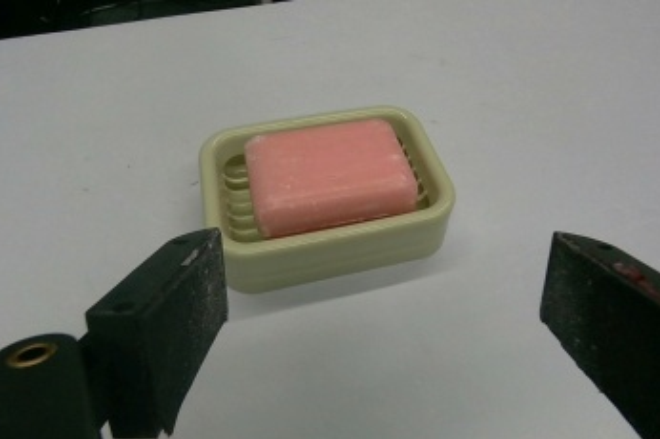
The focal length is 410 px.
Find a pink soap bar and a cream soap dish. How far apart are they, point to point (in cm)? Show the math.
Pink soap bar: pixel (329, 176), depth: about 19.0 cm
Cream soap dish: pixel (321, 254), depth: about 19.4 cm
Offset across the image: about 3.6 cm
Depth offset = 19.4 - 19.0 = 0.4 cm
Total distance = sqrt(offset across the image^2 + depth offset^2) = sqrt(3.6^2 + 0.4^2) = 3.6 cm
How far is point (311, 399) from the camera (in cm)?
17.8
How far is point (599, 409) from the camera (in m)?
0.180
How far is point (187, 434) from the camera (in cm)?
16.9
